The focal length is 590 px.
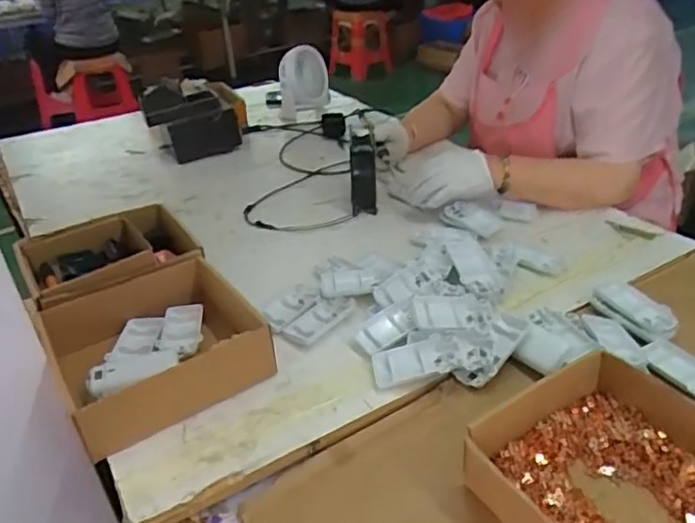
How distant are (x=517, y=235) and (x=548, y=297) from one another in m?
0.147

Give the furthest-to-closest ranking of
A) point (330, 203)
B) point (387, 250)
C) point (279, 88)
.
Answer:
point (279, 88), point (330, 203), point (387, 250)

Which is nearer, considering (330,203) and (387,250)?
(387,250)

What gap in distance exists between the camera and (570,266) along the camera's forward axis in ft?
2.617

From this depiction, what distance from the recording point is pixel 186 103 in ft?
3.474

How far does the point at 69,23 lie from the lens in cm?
208.2

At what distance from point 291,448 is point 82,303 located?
0.304 m

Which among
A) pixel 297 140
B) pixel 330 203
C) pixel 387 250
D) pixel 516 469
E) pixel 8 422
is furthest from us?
pixel 297 140

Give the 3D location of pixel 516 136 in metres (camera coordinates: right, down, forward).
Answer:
(0.295, -0.218, 1.041)

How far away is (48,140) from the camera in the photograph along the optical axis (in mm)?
1207

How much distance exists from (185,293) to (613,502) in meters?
0.505

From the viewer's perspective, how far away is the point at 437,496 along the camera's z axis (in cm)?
53.1

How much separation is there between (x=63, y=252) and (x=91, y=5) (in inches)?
60.42

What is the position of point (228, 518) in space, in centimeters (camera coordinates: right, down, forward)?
(-10.6, 22.9, 52.9)

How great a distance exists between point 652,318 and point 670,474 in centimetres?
21.3

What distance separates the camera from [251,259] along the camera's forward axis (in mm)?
904

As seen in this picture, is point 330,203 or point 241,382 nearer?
point 241,382

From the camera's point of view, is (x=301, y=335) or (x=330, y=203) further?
(x=330, y=203)

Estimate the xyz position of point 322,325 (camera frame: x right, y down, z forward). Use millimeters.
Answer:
(-30, 77, 710)

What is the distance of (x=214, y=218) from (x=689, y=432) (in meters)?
0.684

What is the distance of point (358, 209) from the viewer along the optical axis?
947 millimetres

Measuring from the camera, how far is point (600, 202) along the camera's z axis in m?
0.930

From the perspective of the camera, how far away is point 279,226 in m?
0.935
